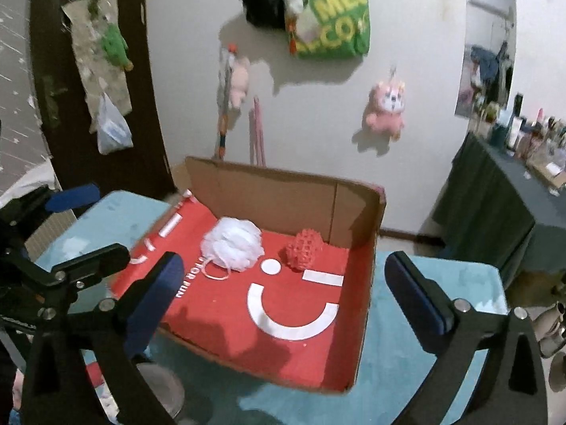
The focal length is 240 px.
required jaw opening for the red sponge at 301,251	4.3 centimeters
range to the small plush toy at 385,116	94.8 centimeters
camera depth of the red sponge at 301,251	35.0 centimeters
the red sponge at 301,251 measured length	7.2 centimeters
